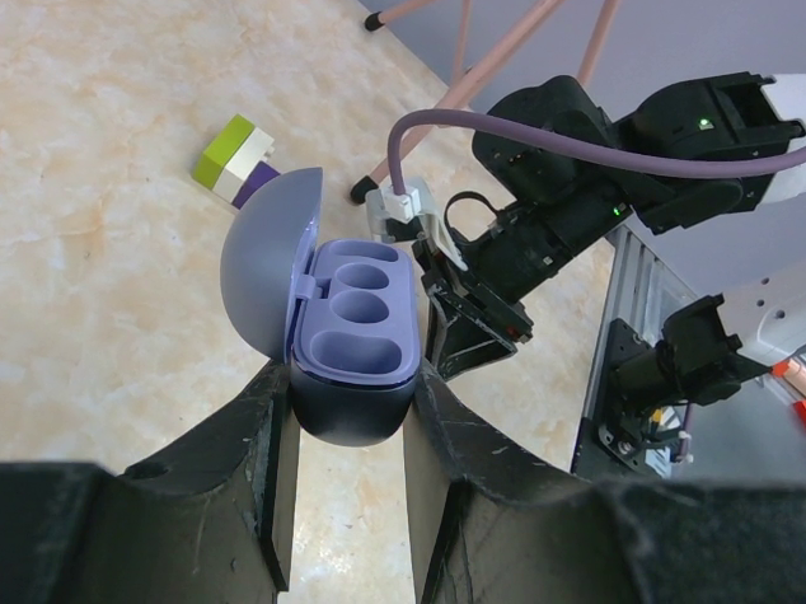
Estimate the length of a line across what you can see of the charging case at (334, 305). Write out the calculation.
Actual size ≈ 4.5 cm
Edge pixels: (263, 354), (407, 255)
Size in the image = √((407 - 263)² + (354 - 255)²) = 175 px
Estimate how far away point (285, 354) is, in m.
0.123
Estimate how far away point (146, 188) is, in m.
0.427
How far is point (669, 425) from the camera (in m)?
0.639
